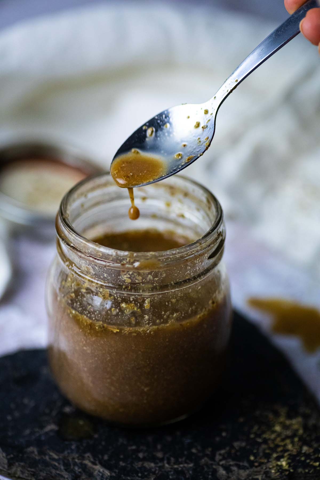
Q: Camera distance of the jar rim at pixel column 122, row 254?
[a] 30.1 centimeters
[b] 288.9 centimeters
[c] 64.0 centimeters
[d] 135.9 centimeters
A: a
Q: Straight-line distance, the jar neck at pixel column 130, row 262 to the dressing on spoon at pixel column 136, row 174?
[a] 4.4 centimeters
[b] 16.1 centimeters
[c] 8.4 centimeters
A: a
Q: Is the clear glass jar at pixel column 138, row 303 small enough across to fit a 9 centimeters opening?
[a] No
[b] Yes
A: b
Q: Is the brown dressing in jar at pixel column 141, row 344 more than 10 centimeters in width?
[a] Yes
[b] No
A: b
